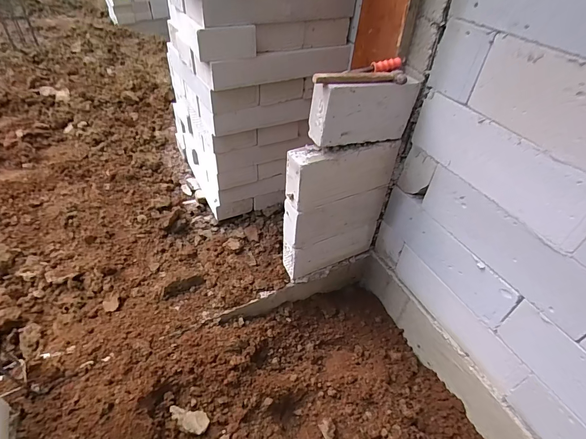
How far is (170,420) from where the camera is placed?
1.061 meters

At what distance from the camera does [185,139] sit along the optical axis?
65.96 inches

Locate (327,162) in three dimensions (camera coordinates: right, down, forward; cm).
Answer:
(10.5, -17.6, 104.3)

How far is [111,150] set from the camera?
1697mm

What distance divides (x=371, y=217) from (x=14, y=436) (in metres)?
1.308

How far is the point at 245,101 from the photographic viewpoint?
1.199 meters

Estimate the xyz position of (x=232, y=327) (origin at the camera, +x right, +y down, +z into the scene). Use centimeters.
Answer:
(-22.1, 39.2, 123.4)

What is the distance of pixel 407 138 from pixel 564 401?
84.4 centimetres

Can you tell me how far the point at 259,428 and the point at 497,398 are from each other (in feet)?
2.483

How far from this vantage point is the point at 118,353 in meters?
1.129

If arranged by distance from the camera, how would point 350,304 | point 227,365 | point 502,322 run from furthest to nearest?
point 350,304, point 227,365, point 502,322

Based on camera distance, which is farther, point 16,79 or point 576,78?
point 16,79

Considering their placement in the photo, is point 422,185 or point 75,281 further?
point 75,281

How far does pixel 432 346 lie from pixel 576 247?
68.5 centimetres

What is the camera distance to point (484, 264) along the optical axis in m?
0.991

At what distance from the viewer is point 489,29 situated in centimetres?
78.8

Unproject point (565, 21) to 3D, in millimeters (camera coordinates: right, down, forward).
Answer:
(530, -386, 661)

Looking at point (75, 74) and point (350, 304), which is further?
point (75, 74)

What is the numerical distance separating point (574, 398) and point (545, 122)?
68.9cm

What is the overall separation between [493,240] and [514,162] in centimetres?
22.4

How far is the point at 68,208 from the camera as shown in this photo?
1.499 meters

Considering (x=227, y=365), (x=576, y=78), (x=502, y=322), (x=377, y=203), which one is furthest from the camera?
(x=377, y=203)

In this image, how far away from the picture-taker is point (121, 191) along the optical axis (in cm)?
159.3
